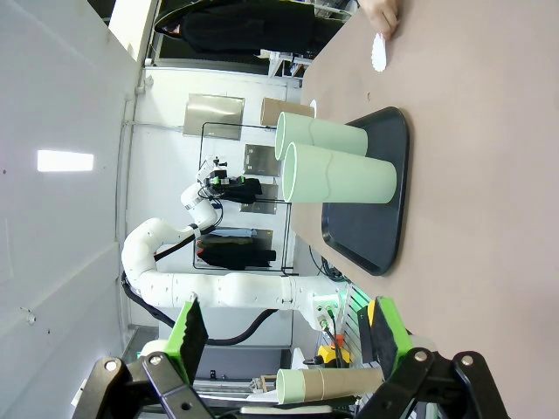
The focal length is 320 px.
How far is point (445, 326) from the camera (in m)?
0.31
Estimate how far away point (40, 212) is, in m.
2.02
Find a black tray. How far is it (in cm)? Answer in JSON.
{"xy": [360, 230], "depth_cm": 56.6}
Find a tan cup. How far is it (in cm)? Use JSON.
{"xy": [271, 108], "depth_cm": 89.3}
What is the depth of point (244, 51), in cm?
245.7
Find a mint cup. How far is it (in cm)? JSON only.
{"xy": [319, 175], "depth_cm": 41.6}
